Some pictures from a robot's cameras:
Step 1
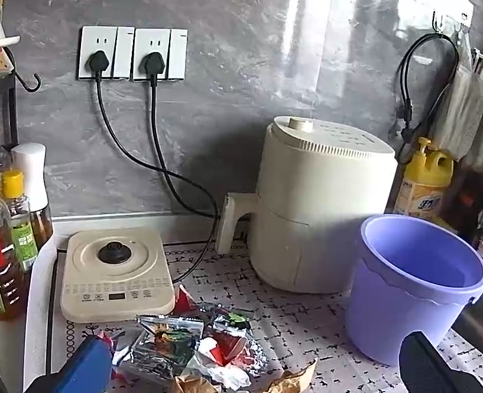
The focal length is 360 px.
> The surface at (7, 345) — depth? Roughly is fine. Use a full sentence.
In camera coordinates, the surface at (7, 345) has a depth of 0.40m.
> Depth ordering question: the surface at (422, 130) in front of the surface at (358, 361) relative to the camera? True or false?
False.
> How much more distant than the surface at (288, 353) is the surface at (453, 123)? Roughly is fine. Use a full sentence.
The difference in camera distance, the surface at (453, 123) minus the surface at (288, 353), is 0.28m.
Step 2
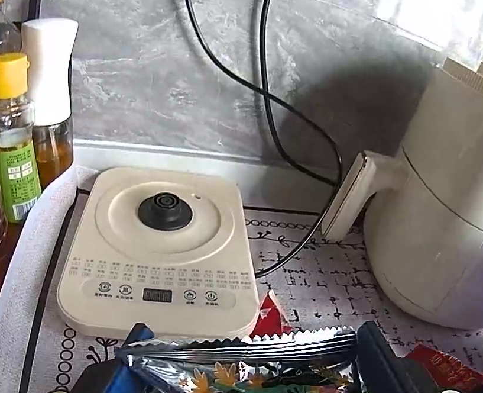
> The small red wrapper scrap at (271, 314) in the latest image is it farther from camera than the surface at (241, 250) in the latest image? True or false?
False.
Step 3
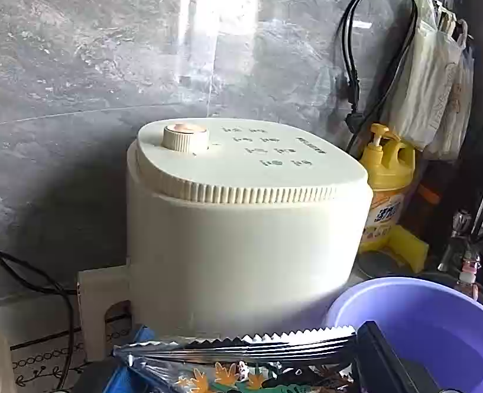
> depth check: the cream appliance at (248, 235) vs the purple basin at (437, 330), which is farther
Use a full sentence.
Of the cream appliance at (248, 235) and the purple basin at (437, 330), the one sitting further away is the purple basin.
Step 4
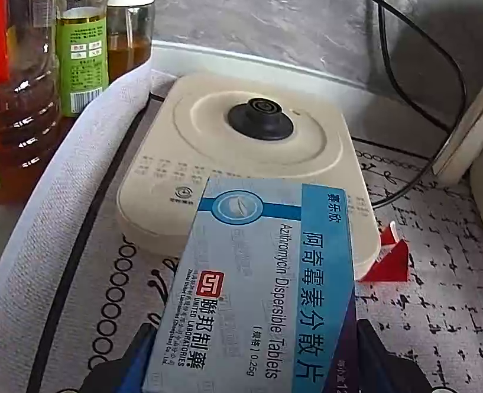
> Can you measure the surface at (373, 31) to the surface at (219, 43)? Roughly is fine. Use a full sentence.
The estimated distance from the surface at (219, 43) to the surface at (373, 31) is 0.16m.
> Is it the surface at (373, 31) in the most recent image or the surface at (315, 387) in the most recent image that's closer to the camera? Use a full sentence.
Out of the surface at (373, 31) in the most recent image and the surface at (315, 387) in the most recent image, closest to the camera is the surface at (315, 387) in the most recent image.
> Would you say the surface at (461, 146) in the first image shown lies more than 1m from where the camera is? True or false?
False.
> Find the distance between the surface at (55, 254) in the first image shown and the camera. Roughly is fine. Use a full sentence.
The range from the camera to the surface at (55, 254) in the first image shown is 0.58m.
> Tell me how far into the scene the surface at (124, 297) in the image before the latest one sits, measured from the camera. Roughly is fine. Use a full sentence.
The distance between the lens and the surface at (124, 297) in the image before the latest one is 0.33m.
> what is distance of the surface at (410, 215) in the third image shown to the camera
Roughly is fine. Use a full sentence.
The camera is separated from the surface at (410, 215) in the third image shown by 0.74m.
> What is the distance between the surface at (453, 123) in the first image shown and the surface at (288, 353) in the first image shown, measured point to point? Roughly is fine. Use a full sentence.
The distance of the surface at (453, 123) in the first image shown from the surface at (288, 353) in the first image shown is about 0.65m.
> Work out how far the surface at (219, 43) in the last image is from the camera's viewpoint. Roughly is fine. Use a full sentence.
The range from the camera to the surface at (219, 43) in the last image is 0.36m.
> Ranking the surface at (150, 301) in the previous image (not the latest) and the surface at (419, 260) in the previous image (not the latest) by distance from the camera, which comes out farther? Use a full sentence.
Between the surface at (150, 301) in the previous image (not the latest) and the surface at (419, 260) in the previous image (not the latest), the one lying at greater depth is the surface at (419, 260) in the previous image (not the latest).
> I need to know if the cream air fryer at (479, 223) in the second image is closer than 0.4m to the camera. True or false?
True.
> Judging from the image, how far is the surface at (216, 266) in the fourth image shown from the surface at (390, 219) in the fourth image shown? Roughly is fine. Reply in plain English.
Straight-line distance, the surface at (216, 266) in the fourth image shown to the surface at (390, 219) in the fourth image shown: 0.22m.
